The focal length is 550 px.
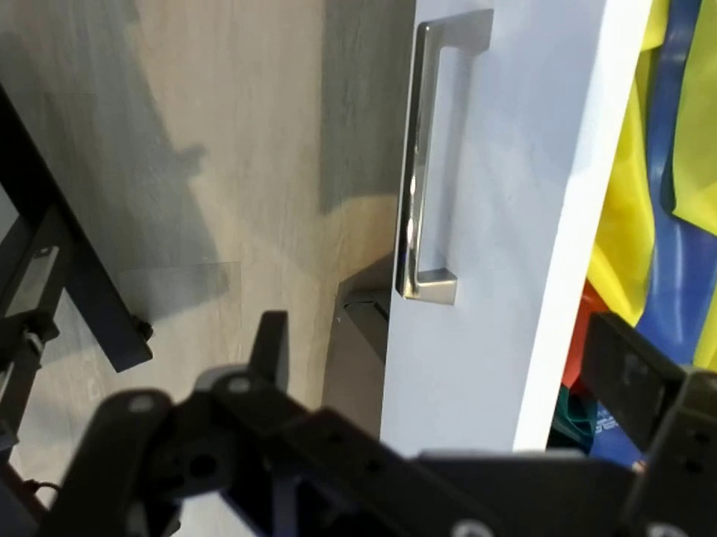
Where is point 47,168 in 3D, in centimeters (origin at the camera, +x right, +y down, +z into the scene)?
(-47.1, -15.2, 80.8)

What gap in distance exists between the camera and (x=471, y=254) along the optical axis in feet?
0.918

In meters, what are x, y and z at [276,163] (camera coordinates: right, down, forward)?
(-0.148, -0.190, 0.984)

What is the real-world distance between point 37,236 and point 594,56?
697 mm

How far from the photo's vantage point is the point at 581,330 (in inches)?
11.53

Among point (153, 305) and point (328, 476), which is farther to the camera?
point (153, 305)

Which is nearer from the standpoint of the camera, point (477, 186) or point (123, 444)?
point (123, 444)

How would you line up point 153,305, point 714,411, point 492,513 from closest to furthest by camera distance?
1. point 492,513
2. point 714,411
3. point 153,305

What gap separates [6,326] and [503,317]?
28.4 cm

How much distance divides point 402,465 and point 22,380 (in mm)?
283

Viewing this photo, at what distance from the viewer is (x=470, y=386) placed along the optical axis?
29.2 centimetres

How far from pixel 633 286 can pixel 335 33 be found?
79.2 cm

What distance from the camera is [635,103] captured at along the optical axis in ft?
0.847

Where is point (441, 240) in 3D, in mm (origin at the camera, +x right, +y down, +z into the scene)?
(45, -15, 299)

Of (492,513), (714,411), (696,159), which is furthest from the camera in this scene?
(696,159)

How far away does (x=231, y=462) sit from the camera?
0.375 feet

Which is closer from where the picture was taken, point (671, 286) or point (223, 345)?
point (671, 286)

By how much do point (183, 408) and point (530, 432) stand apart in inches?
7.61

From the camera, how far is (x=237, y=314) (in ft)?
3.510

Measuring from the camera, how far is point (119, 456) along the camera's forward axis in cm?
9.0

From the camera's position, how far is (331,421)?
9.5 cm

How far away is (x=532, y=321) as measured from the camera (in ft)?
0.784

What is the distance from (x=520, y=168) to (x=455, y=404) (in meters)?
0.140
